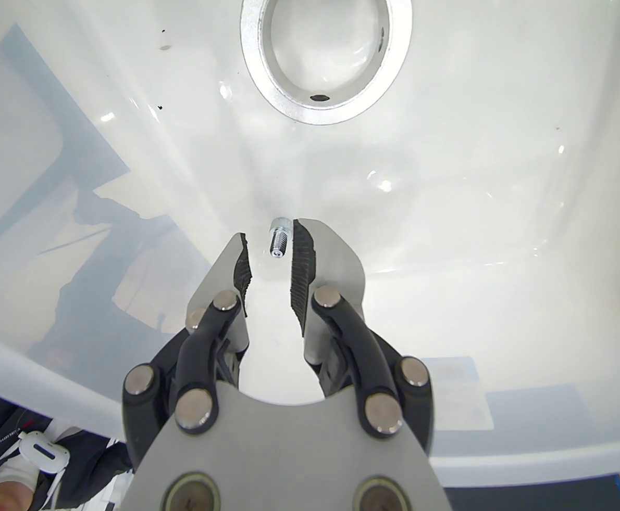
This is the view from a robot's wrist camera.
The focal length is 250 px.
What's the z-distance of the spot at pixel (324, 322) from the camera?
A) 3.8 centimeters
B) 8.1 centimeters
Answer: B
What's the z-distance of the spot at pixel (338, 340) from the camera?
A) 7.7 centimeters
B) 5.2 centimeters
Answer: A
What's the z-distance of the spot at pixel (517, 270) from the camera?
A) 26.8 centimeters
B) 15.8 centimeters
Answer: B
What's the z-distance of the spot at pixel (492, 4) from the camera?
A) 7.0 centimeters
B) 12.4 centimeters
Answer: A
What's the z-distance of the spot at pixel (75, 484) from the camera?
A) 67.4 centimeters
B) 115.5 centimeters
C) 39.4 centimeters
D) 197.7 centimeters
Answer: A
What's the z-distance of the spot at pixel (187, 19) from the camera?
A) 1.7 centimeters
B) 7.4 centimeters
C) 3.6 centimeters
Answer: B
